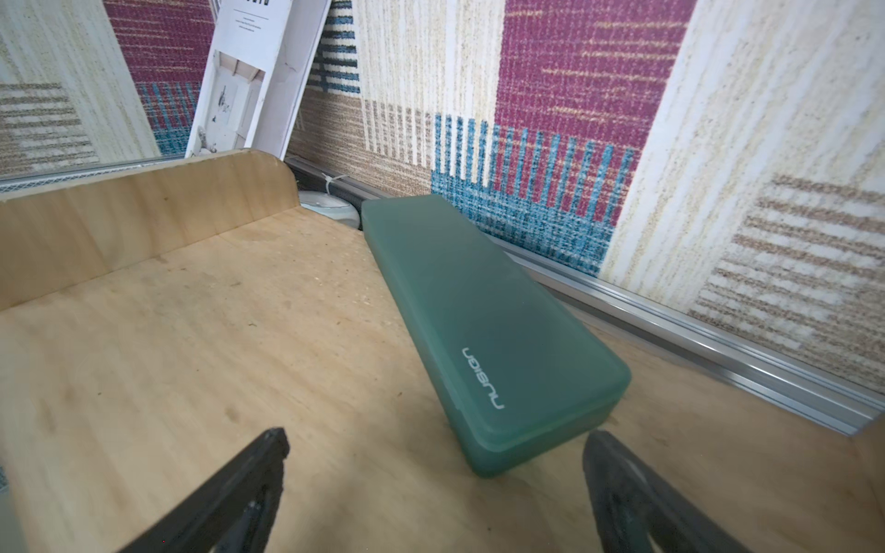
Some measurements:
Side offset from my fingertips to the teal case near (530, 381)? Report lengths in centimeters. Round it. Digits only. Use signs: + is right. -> 3
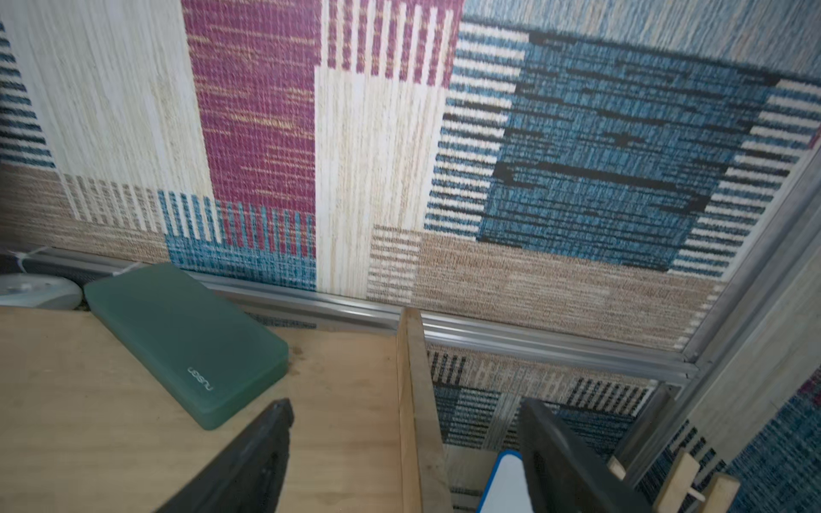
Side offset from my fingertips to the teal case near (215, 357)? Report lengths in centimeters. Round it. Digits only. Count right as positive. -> -15
